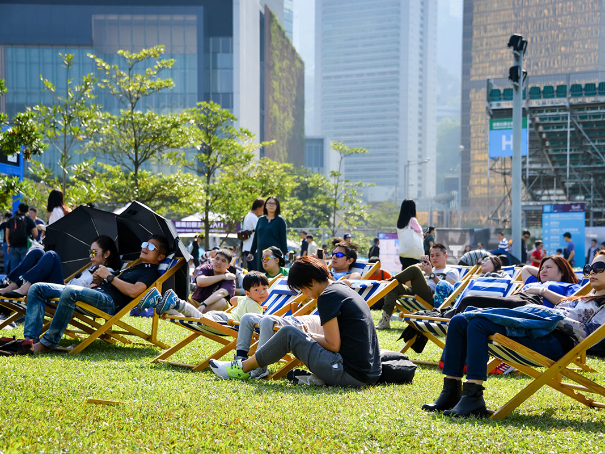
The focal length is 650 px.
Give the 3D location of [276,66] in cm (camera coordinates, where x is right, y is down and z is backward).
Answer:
(-318, -1959, -7863)

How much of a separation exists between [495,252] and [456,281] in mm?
7656

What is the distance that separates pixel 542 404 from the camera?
4234mm

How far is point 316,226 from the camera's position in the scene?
7181 cm

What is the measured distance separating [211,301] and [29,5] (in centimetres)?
6327

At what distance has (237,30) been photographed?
60.5 m

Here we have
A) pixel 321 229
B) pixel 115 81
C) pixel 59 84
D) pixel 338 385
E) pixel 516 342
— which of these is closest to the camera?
pixel 516 342

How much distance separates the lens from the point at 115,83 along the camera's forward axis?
17984mm

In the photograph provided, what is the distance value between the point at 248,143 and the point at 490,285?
2809 cm

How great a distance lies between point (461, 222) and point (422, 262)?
71310 mm

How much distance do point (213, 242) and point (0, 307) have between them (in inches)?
1190

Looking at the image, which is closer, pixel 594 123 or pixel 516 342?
pixel 516 342

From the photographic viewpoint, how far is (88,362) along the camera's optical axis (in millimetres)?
5484

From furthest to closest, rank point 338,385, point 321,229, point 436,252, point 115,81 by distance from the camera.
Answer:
point 321,229, point 115,81, point 436,252, point 338,385

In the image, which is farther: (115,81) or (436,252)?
(115,81)

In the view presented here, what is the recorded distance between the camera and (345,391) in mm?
4473

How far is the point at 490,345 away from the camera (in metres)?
3.84

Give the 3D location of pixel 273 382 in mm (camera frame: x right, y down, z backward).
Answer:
(-221, 1188, -4926)

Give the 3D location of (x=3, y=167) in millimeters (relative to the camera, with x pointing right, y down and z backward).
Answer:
(-6665, -1334, -14391)

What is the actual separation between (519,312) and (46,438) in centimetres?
269

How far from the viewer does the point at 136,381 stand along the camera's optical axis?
15.2 ft

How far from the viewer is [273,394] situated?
430 cm

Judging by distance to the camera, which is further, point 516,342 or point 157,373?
point 157,373
